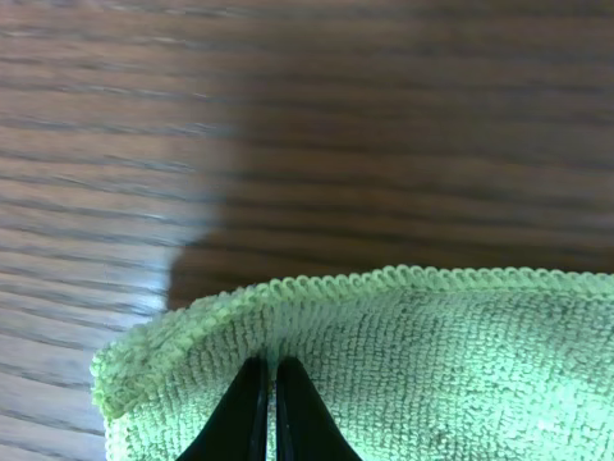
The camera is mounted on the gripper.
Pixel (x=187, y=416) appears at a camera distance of ten centimetres.
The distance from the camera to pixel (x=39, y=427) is ten centimetres.
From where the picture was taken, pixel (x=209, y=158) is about nine centimetres away.
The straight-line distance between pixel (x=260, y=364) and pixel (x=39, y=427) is seven centimetres.
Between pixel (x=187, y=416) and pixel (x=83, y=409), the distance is three centimetres.
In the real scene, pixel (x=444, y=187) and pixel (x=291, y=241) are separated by three centimetres, point to point.
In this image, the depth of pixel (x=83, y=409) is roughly ten centimetres.
